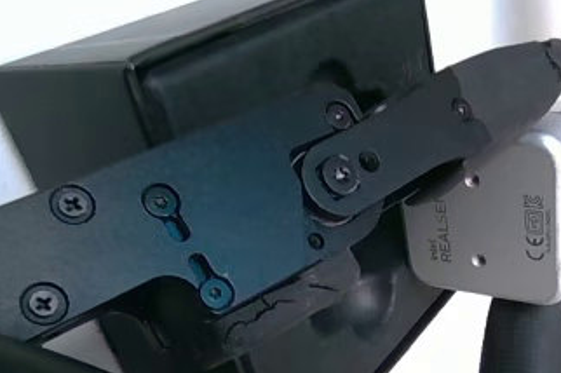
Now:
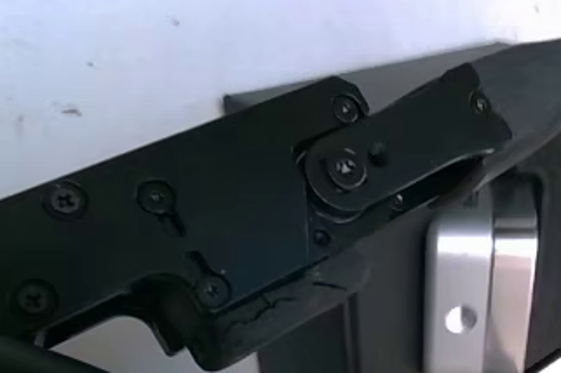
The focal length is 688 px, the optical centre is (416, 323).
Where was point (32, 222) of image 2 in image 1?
on the gripper
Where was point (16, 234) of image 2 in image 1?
on the gripper
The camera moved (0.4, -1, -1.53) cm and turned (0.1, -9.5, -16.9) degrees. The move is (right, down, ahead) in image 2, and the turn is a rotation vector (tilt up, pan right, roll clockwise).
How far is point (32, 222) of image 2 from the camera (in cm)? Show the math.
Match in image 1: it moves with the camera, so can't triangulate
Depth: about 7.0 cm
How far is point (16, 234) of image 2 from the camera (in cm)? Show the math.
Match in image 1: it moves with the camera, so can't triangulate
Depth: about 6.9 cm
